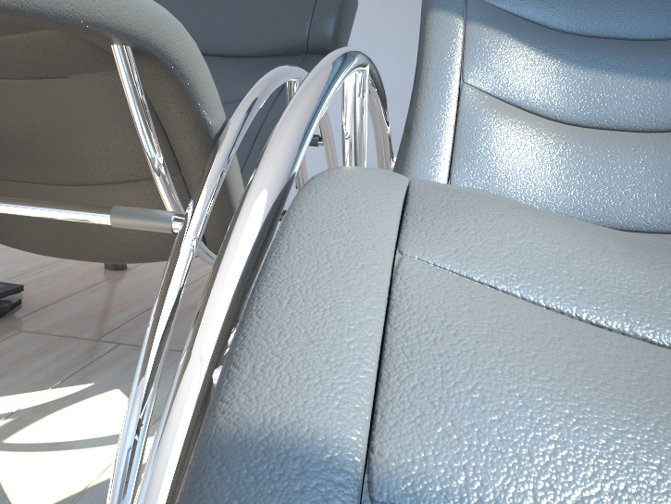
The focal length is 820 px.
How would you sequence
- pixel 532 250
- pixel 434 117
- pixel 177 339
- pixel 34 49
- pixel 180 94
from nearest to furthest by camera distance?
pixel 532 250 < pixel 34 49 < pixel 180 94 < pixel 434 117 < pixel 177 339

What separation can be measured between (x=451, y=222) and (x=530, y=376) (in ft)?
0.51

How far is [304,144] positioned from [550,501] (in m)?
0.41

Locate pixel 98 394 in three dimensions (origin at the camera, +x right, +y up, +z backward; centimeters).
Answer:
(-47, -28, -163)

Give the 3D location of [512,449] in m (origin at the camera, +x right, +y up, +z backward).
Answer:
(0.08, -0.08, -0.35)

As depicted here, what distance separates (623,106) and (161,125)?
75 centimetres

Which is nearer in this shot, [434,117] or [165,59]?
[165,59]

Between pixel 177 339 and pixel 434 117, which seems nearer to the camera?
pixel 434 117

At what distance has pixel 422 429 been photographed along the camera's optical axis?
1.16 ft

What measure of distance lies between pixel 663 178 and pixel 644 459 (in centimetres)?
102

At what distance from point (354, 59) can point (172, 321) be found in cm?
40

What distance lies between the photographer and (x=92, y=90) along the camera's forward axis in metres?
1.17

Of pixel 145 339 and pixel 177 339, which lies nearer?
pixel 145 339

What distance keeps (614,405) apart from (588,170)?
3.20 feet

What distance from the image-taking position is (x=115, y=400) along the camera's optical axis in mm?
1601

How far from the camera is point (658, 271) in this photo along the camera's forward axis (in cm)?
51

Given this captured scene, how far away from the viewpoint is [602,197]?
4.18 feet

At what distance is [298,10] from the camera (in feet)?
7.34

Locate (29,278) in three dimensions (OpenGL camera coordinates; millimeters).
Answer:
(-935, -80, -2524)

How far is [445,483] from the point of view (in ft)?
1.10

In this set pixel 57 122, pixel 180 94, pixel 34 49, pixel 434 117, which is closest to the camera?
pixel 34 49

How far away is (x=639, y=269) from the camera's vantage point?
51 cm

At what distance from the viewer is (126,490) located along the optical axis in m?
0.97
